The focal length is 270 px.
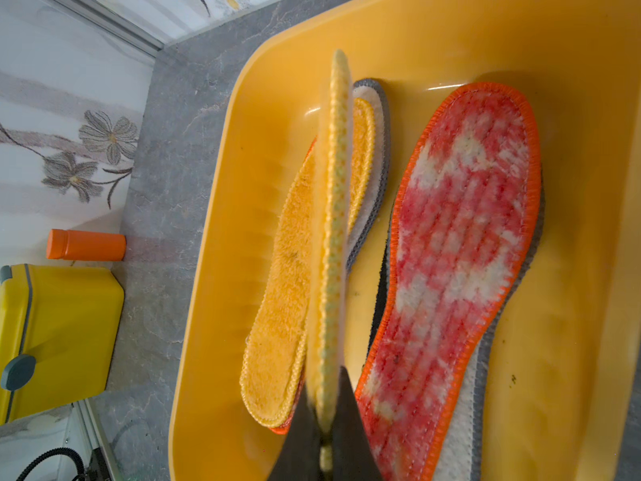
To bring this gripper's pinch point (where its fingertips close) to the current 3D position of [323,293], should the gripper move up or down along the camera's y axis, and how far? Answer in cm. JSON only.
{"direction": "up", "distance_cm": 3.7}

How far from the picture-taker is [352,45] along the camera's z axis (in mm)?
179

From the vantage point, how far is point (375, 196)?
194 millimetres

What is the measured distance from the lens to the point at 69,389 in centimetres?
50.4

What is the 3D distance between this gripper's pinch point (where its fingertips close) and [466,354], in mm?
90

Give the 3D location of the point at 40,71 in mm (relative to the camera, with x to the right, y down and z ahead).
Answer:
(-524, -294, 501)

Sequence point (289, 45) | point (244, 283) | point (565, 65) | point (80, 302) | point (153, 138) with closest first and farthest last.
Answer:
point (565, 65)
point (289, 45)
point (244, 283)
point (80, 302)
point (153, 138)

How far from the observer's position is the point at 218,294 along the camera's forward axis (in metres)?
0.25

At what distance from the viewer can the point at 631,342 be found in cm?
8.1

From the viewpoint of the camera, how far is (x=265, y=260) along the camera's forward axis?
0.27 metres

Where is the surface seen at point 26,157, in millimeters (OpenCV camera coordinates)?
(-566, -148, 520)

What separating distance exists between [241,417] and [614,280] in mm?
291

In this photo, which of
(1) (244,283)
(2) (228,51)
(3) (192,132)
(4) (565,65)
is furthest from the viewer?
(3) (192,132)

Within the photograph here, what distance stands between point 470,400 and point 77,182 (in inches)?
30.40

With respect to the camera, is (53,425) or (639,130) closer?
(639,130)

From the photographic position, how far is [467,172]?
157mm

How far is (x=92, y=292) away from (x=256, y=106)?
497mm

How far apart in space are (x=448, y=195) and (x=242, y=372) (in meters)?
0.20

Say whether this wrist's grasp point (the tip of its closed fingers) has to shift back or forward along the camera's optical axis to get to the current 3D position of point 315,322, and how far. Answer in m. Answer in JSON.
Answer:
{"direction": "back", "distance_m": 0.030}

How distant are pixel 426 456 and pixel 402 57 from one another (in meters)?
0.22

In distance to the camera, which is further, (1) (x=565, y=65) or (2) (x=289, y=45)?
(2) (x=289, y=45)

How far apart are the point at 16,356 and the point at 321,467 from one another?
0.60m

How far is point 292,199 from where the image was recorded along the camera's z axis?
227 millimetres

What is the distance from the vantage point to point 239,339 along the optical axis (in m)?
0.27

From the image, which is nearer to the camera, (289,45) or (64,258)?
(289,45)

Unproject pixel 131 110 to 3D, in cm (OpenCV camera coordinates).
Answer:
(-43.3, -27.8, 61.5)

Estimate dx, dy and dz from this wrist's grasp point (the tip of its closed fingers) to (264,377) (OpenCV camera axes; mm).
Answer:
(-46, 53, 123)
